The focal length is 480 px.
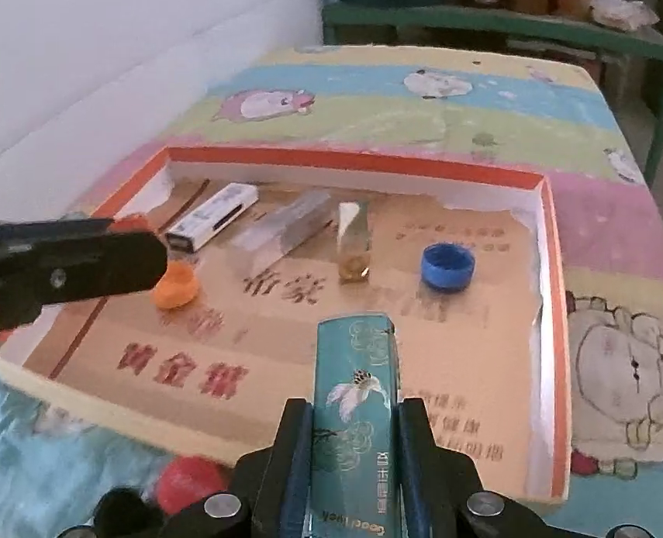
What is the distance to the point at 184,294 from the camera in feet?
0.866

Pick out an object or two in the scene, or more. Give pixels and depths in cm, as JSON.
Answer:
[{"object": "teal box", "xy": [355, 409], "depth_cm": 11.7}]

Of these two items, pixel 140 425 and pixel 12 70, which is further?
pixel 12 70

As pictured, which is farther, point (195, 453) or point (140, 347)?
point (140, 347)

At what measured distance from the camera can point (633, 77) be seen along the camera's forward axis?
1.828 meters

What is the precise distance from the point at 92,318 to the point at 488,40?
1636mm

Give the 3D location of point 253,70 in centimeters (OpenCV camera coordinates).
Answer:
(-11.5, -28.8, 64.8)

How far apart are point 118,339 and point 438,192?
0.231 meters

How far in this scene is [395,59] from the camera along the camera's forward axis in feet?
2.067

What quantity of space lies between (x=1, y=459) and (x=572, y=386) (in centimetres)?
29.9

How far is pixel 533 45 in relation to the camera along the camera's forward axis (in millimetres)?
1523

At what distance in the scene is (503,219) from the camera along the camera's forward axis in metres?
0.306

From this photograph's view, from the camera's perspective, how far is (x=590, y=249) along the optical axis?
285 millimetres

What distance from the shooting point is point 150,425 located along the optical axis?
0.181 m

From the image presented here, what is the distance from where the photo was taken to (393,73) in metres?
0.576

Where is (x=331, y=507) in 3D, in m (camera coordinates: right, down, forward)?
(0.000, 0.055, 0.102)

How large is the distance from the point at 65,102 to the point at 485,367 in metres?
0.411
